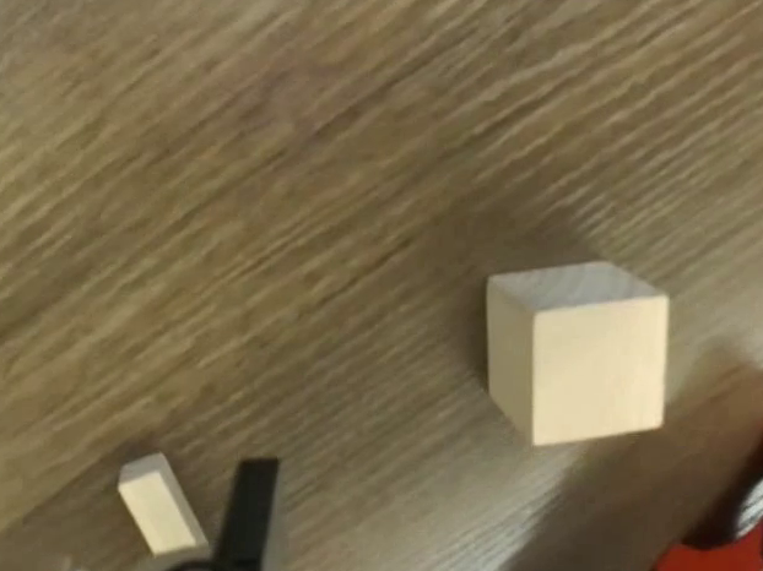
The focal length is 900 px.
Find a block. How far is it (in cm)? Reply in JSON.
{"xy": [574, 315], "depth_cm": 17.7}
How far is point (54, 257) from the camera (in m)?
0.19
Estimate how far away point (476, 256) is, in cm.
20.1
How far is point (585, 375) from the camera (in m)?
0.18
